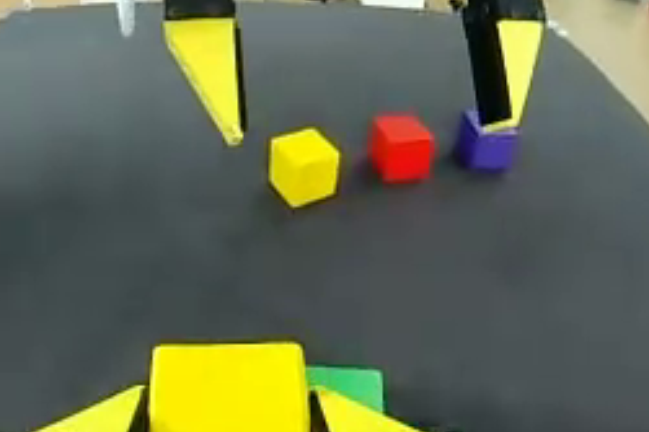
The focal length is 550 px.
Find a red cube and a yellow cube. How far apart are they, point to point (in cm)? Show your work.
Red cube: at (402, 143), depth ≈ 32.5 cm
Yellow cube: at (303, 164), depth ≈ 30.7 cm
Gap across the image ≈ 6.4 cm
Depth gap = 32.5 - 30.7 = 1.8 cm
Total distance = sqrt(gap across the image^2 + depth gap^2) = sqrt(6.4^2 + 1.8^2) = 6.6 cm
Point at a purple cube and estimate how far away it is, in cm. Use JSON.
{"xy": [482, 151], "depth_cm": 34.3}
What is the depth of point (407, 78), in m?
0.451
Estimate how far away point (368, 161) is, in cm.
35.6
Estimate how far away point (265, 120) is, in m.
0.395
